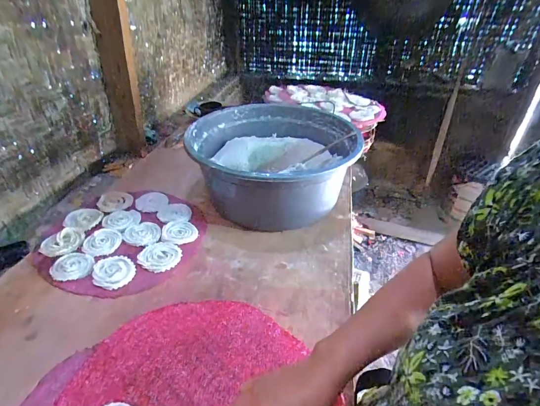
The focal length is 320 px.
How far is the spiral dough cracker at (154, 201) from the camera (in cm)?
81.3
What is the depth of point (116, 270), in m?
0.599
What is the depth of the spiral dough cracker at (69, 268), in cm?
61.2
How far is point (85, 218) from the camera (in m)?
0.735
